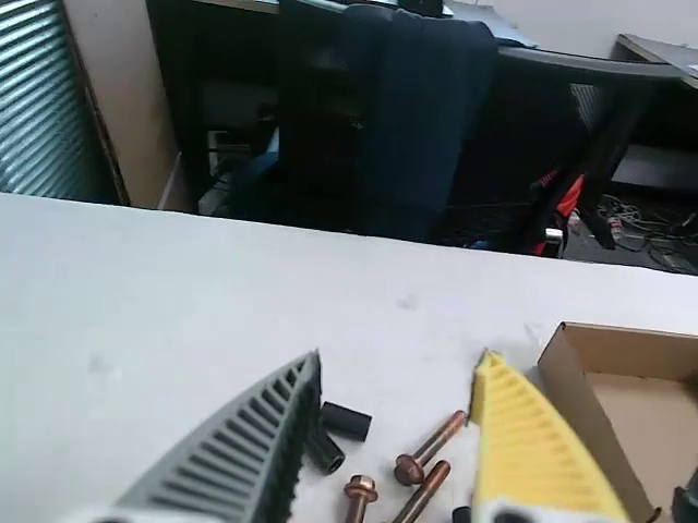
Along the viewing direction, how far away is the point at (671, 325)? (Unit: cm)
45.8
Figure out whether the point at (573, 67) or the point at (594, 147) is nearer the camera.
point at (573, 67)
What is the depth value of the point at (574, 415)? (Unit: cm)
34.3
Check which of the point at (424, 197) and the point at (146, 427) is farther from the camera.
point at (424, 197)
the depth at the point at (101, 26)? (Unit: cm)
101.3
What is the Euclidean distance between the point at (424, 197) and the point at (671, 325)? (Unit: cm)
26.2
